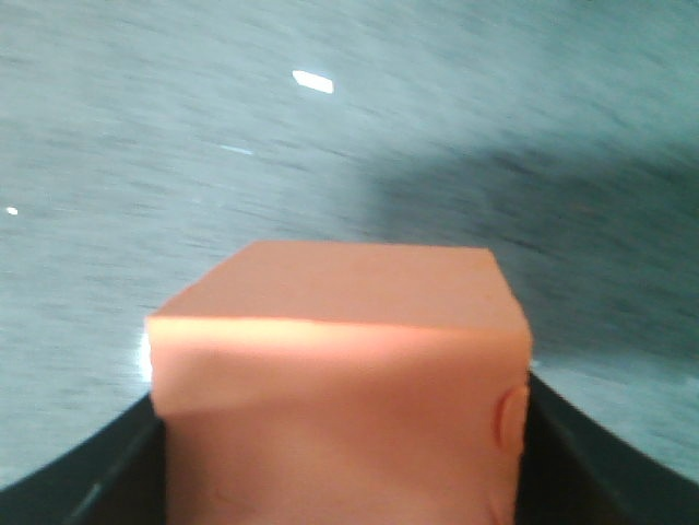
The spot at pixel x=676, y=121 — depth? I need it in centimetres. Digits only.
17.1
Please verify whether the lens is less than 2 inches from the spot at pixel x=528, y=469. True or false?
False.
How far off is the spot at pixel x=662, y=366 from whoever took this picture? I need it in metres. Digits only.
0.178
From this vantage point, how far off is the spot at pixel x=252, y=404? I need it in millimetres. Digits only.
89
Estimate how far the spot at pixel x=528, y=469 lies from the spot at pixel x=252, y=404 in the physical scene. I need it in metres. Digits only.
0.047
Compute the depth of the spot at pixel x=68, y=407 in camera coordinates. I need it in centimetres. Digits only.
21.7
